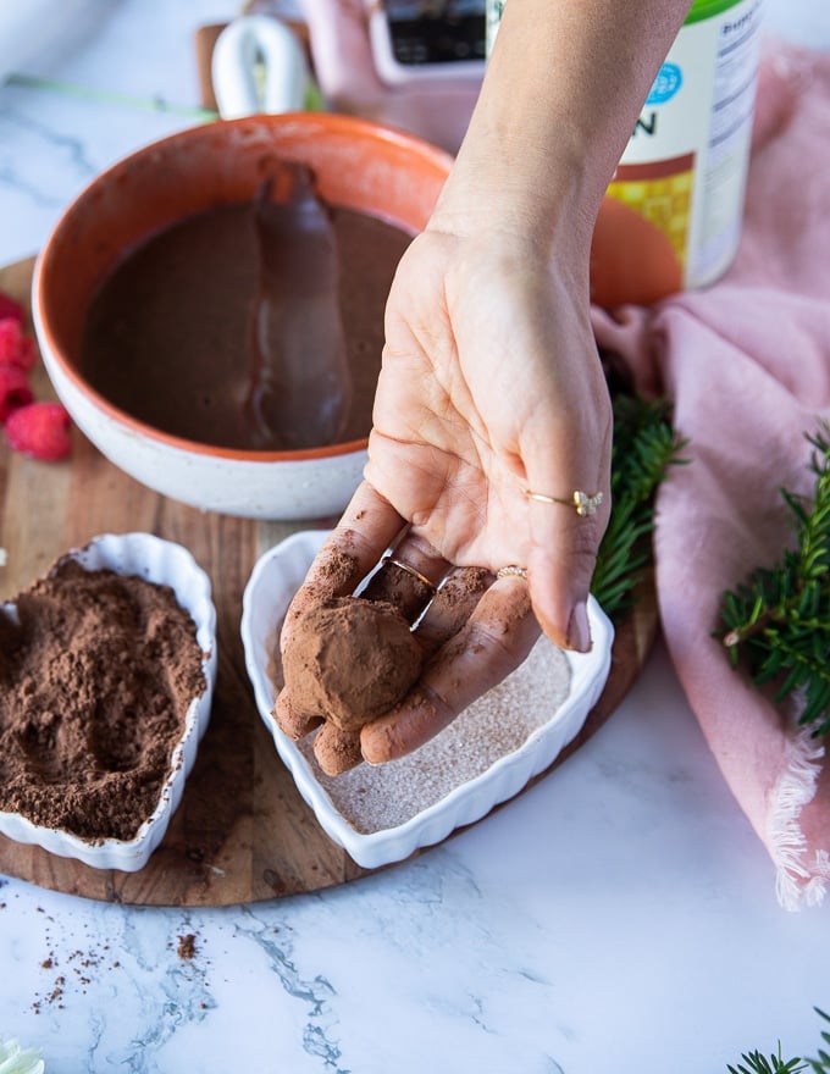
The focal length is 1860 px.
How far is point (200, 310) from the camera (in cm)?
71.0
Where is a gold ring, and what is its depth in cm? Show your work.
Position in the image: (574, 502)
Endpoints: (525, 494), (598, 504)
Span in the image = sqrt((598 - 525)^2 + (504 - 494)^2) = 74 px
Real span: about 2.1 cm
Distance = focal length * real span / span in the image = 1860 * 2.1 / 74 = 52.8 cm
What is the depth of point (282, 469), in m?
0.641
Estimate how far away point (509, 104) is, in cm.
58.8
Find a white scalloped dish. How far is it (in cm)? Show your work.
Position in the image: (443, 762)
Endpoints: (256, 696), (557, 754)
Span in the image = sqrt((557 - 256)^2 + (754 - 696)^2) = 307 px
Real span: about 10.0 cm
Distance = focal length * real span / span in the image = 1860 * 10.0 / 307 = 60.6 cm
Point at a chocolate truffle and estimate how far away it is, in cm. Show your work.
Position in the image: (350, 660)
Endpoints: (288, 692), (410, 631)
Span in the image = sqrt((410 - 288)^2 + (692 - 631)^2) = 136 px
Real span: about 4.0 cm
Distance = focal length * real span / span in the image = 1860 * 4.0 / 136 = 54.7 cm
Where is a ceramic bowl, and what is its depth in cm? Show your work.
Position in the image: (175, 197)
Endpoints: (142, 482), (299, 112)
Span in the image = sqrt((299 - 142)^2 + (482 - 112)^2) = 402 px
Real span: about 15.3 cm
Distance = focal length * real span / span in the image = 1860 * 15.3 / 402 = 70.8 cm
